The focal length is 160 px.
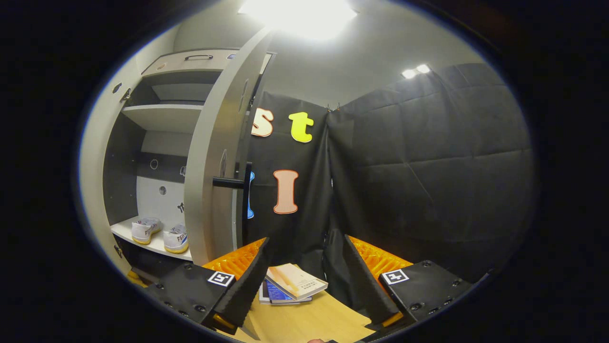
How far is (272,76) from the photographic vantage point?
0.957 metres

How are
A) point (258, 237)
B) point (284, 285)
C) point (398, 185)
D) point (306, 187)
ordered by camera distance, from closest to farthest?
1. point (284, 285)
2. point (398, 185)
3. point (258, 237)
4. point (306, 187)

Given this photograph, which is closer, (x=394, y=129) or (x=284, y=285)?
(x=284, y=285)

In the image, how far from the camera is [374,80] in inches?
50.26

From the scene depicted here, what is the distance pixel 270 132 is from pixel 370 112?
645 mm

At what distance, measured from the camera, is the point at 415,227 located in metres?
0.474

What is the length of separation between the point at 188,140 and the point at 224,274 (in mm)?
636

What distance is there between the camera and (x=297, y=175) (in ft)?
3.229

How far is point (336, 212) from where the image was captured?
3.248ft

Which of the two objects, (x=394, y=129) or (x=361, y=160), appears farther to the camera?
(x=361, y=160)

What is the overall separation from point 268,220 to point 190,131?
2.224 ft

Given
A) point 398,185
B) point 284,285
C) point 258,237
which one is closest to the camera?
point 284,285

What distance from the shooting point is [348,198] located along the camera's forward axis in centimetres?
89.5

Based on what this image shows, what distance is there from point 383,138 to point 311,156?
0.518 m

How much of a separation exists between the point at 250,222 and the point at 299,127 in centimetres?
78.3

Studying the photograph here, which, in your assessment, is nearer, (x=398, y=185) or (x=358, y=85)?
(x=398, y=185)

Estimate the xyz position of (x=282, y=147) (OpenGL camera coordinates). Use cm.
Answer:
(-15.2, 19.8, -95.2)

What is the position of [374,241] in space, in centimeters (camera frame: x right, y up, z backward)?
(36.0, -39.6, -67.0)

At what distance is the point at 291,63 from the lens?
100.7cm

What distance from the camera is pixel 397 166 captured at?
0.617m

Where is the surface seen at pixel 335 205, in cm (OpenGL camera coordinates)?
(20.2, -23.5, -100.9)

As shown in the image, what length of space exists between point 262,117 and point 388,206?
929 millimetres

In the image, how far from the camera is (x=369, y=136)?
2.614ft
